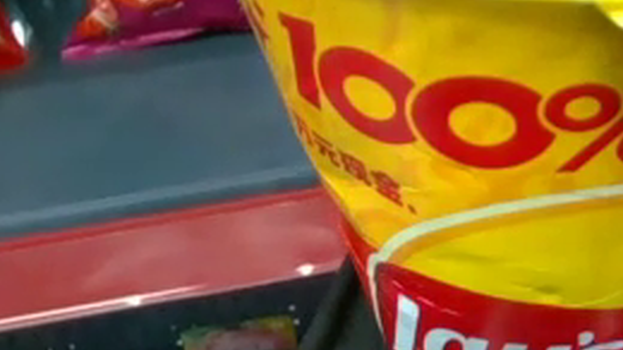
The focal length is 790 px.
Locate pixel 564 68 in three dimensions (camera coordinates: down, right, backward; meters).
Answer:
(-0.007, 0.016, -0.049)

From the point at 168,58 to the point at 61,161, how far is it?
111mm

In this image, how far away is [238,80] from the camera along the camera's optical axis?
0.460 m

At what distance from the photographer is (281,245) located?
1.195 ft

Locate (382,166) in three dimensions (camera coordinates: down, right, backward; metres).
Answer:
(-0.001, 0.006, -0.063)

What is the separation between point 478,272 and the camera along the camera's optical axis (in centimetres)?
6.5

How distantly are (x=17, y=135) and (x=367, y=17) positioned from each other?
42.8cm

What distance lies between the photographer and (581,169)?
2.14 inches

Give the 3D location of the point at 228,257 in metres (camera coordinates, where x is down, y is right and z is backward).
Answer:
(0.038, -0.035, -0.367)

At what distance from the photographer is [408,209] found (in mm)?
64

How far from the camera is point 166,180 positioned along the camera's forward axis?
1.256 ft

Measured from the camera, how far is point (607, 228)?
0.058m

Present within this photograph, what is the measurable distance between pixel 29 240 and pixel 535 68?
14.00 inches

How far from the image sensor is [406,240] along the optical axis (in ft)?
0.221

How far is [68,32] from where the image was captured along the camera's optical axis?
1.812ft
